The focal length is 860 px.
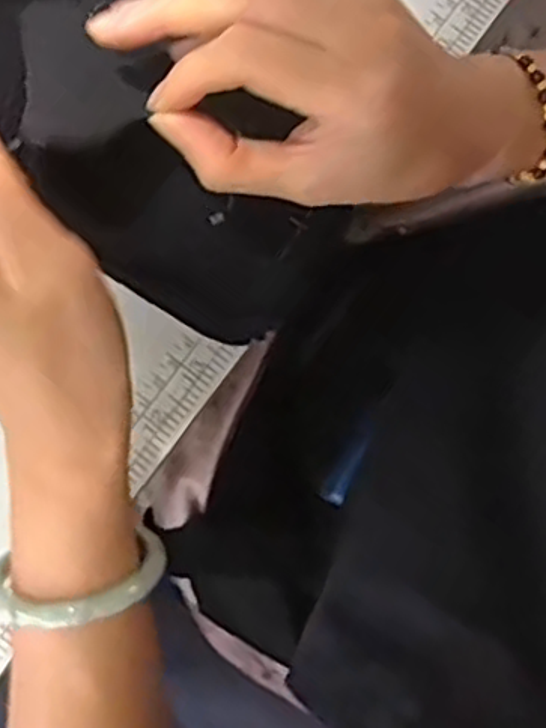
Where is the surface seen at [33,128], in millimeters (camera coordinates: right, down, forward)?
(-76, -74, 261)

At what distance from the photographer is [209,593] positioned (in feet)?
1.886

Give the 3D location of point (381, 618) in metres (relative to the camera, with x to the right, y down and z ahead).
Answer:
(0.031, 0.071, 0.278)

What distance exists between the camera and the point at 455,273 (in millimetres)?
416

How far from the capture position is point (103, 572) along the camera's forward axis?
299mm

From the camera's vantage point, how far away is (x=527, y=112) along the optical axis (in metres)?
0.306

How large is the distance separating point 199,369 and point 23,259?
5.68 inches

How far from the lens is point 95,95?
275 millimetres

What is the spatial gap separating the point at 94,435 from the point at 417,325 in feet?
0.647

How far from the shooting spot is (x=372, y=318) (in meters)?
0.450

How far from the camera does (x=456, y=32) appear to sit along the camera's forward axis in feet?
1.217

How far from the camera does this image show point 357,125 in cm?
24.7

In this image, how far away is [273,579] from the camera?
51.5cm

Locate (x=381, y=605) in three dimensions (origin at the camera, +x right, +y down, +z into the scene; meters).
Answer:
(0.031, 0.068, 0.280)
